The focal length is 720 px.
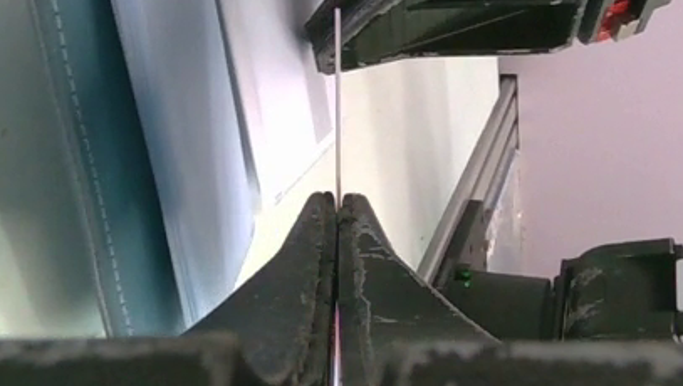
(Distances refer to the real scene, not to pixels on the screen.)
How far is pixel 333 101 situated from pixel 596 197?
0.572 m

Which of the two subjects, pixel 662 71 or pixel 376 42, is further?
pixel 662 71

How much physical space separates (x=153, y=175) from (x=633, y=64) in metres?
0.610

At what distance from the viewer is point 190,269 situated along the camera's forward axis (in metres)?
0.171

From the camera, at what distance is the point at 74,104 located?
146 mm

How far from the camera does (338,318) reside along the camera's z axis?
0.089 meters

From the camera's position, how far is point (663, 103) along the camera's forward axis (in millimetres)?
680

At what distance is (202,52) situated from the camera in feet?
0.584

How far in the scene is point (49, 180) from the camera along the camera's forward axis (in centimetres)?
15.8

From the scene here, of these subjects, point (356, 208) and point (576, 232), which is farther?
point (576, 232)

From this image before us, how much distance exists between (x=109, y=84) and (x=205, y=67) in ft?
0.104

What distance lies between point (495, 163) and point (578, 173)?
15.4 cm

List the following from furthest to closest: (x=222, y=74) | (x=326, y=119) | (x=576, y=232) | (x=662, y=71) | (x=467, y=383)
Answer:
1. (x=576, y=232)
2. (x=662, y=71)
3. (x=326, y=119)
4. (x=222, y=74)
5. (x=467, y=383)

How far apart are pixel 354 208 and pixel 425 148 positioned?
0.306 metres

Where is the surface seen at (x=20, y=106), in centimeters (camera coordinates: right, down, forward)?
(-6.7, -1.8, 14.9)

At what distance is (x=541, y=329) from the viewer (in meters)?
0.437

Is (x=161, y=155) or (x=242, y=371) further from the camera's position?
(x=161, y=155)

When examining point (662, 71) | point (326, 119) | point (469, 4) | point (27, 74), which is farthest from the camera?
point (662, 71)

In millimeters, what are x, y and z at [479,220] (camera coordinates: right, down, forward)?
(101, 19, 536)

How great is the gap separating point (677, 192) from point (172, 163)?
671mm

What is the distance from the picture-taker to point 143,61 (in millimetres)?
153

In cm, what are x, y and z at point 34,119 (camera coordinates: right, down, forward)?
(-6.5, -1.6, 15.3)

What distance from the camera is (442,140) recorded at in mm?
475
